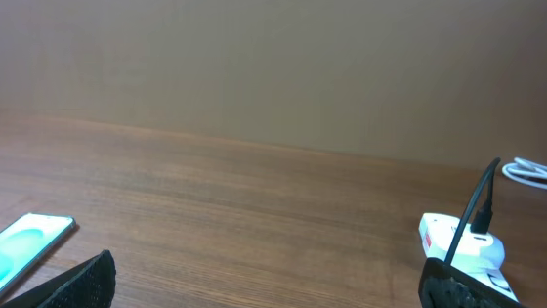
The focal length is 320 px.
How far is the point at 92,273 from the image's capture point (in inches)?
3.22

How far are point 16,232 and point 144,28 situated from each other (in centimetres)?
40.5

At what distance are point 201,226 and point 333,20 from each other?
38.9cm

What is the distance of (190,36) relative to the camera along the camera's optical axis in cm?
58.0

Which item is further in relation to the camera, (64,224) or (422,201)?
(422,201)

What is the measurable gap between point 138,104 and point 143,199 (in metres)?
0.297

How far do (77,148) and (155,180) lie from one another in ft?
0.659

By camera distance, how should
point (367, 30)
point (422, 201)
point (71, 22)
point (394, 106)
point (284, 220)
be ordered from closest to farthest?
point (284, 220), point (422, 201), point (367, 30), point (394, 106), point (71, 22)

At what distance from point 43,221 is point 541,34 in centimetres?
74.1

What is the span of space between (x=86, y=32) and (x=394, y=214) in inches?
25.54

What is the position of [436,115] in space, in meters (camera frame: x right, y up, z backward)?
(0.288, 0.068, -0.565)

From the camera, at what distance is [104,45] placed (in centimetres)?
61.9

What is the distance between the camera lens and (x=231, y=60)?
58.6 cm

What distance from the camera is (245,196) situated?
1.531 ft

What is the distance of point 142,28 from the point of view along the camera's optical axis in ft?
1.937

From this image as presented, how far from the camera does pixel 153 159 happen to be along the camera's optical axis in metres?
0.551

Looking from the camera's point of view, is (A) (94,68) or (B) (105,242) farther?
(A) (94,68)

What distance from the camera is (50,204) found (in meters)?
0.416

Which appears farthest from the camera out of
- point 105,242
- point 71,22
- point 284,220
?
point 71,22

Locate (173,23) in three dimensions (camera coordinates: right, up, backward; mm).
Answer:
(-184, 238, -576)

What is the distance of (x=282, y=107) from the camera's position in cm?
60.9

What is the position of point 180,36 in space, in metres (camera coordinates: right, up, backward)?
(-0.173, 0.217, -0.584)

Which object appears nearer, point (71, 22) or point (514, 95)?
point (514, 95)
